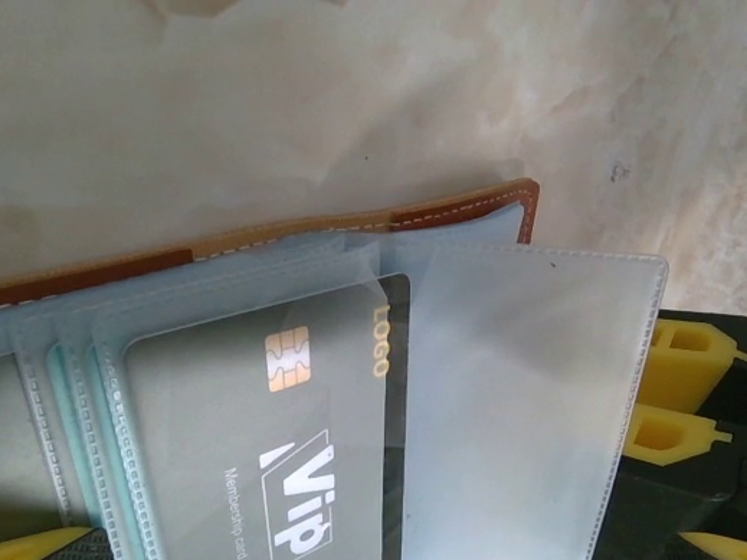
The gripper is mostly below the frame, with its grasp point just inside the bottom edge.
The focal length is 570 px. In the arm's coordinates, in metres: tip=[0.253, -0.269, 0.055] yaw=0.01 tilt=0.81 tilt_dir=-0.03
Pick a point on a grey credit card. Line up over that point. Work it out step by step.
Grey credit card: pixel (269, 409)
Where the gripper would land: (283, 482)
Offset right in the picture ≈ -0.001 m
Offset up in the picture ≈ 0.017 m
Picture right, in the arm's axes = (cos(yaw), sin(yaw)) = (cos(0.01), sin(0.01)) = (1.000, 0.010)
Picture up, in the arm's axes = (-sin(yaw), cos(yaw)) = (-0.010, 1.000)
Move = offset right · picture right + offset up · picture up = -0.001 · (1.000, 0.010) + 0.017 · (-0.010, 1.000) = (-0.001, 0.017) m
Target = tip + move = (0.253, -0.269) + (-0.001, 0.017) = (0.252, -0.252) m
Distance to move = √((-0.001)² + 0.017²) = 0.017 m
Lined up before moving (within 0.02 m)? 0.017 < 0.02, so yes
